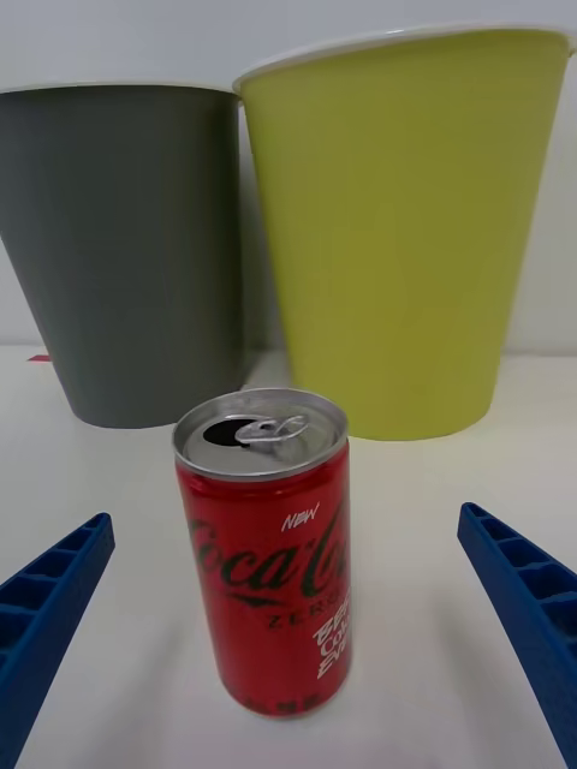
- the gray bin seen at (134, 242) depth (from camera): 12.0 in
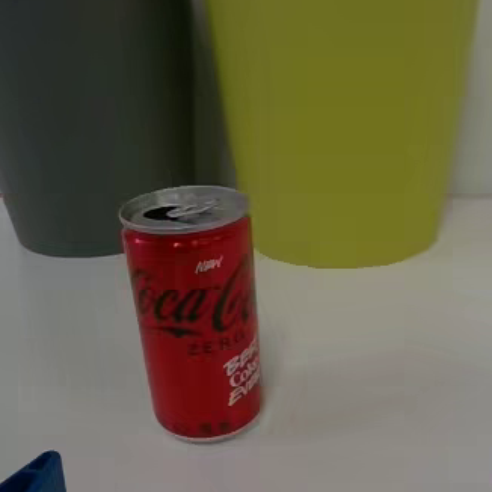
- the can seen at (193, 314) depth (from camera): 9.0 in
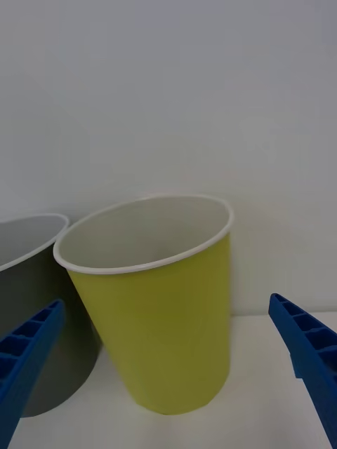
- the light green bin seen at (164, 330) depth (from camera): 10.6 in
